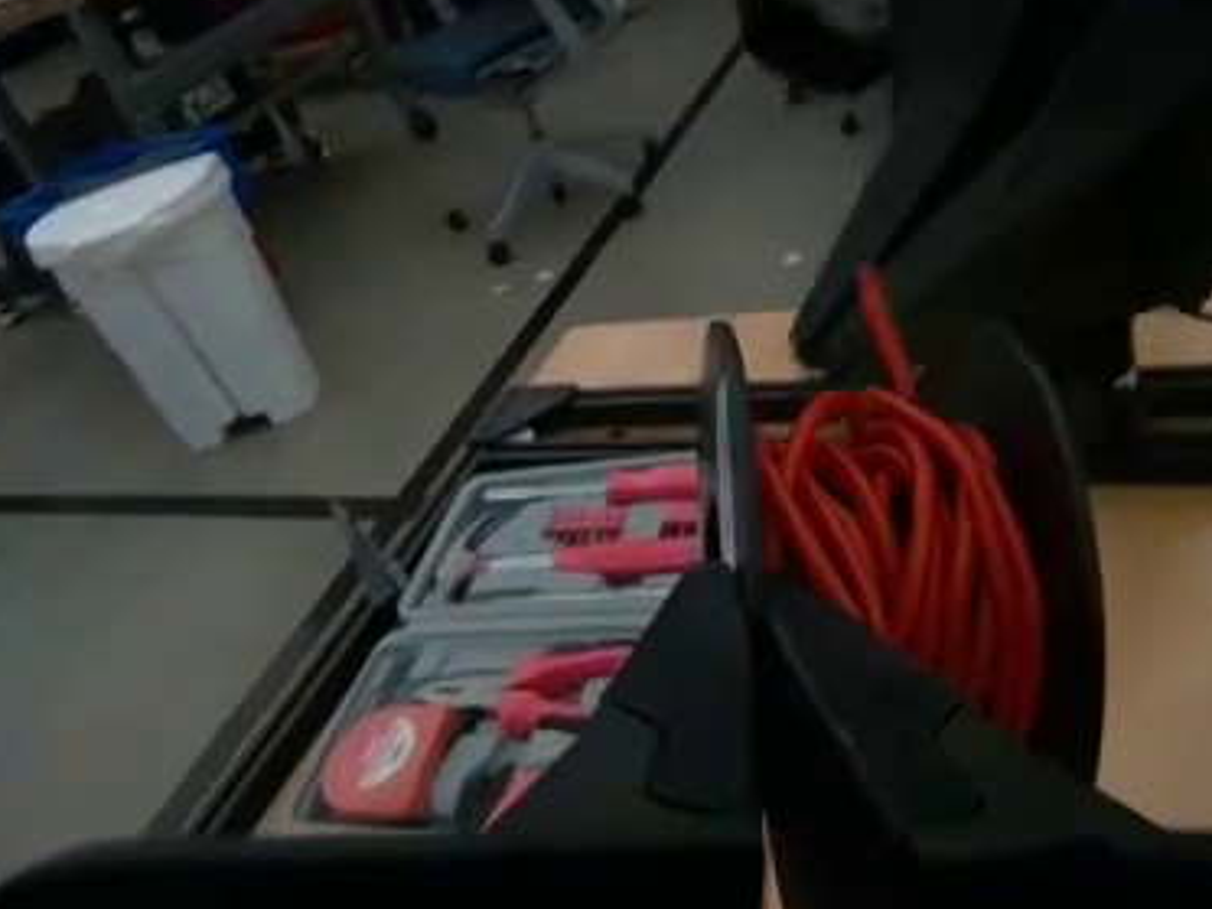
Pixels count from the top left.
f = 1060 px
> i wonder if the white bin seen at (148, 249) is wider than 0.2 m
True or false?
True
> How far do you reckon the white bin seen at (148, 249) is from the tool kit seen at (467, 708)? Round it.
2.1 m
> Whats the length of the white bin seen at (148, 249)
Round it.
0.6 m
> Which one is farther, camera-wise: the white bin seen at (148, 249) or the tool kit seen at (467, 708)?
The white bin
